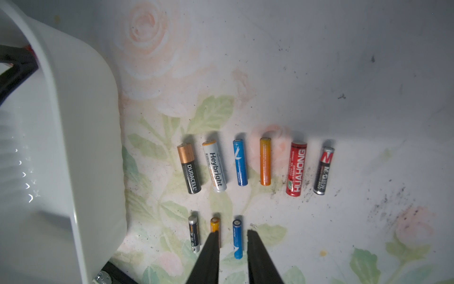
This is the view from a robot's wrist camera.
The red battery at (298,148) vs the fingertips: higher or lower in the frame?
The red battery at (298,148) is higher in the frame.
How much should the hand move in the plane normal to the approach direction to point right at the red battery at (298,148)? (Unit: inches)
The in-plane displacement from the gripper axis to the red battery at (298,148) amounts to 2.4 inches to the right and 0.9 inches up.
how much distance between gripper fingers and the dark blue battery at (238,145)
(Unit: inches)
It measures 2.9 inches.
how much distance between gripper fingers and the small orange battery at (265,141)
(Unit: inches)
It measures 3.2 inches.
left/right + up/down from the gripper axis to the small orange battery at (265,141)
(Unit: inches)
You'd move 1.3 inches to the right and 1.0 inches up.
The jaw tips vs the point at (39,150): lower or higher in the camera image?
In the camera image, the jaw tips appear lower than the point at (39,150).
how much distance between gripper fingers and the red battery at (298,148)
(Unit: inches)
It measures 3.5 inches.
